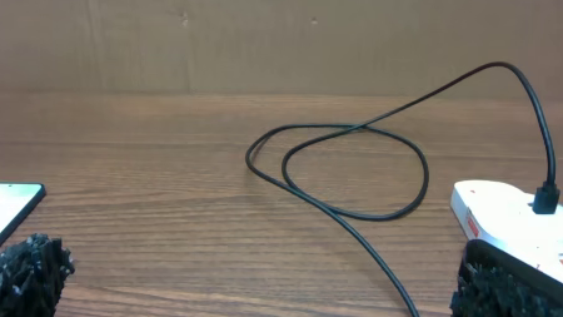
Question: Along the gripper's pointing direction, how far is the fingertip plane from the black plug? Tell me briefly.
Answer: Approximately 16.9 centimetres.

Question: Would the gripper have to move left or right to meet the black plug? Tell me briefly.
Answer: My answer: right.

